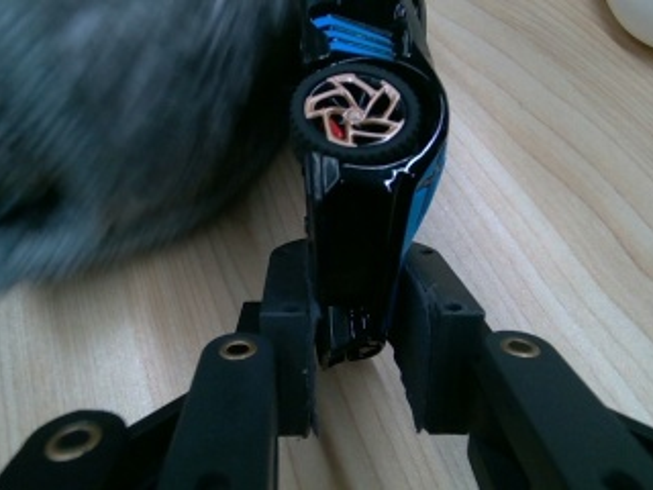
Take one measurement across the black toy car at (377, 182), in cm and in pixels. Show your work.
Real span: about 2.1 cm
Edges: (307, 182), (435, 182)
Span in pixels = 435 - 307 = 128 px
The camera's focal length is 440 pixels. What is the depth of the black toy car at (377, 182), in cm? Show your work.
Distance = focal length * real span / span in pixels = 440 * 2.1 / 128 = 7.2 cm
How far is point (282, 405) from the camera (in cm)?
7.5
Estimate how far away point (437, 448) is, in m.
0.110
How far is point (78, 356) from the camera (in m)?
0.117
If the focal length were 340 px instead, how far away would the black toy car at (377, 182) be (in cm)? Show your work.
Distance = focal length * real span / span in pixels = 340 * 2.1 / 128 = 5.6 cm
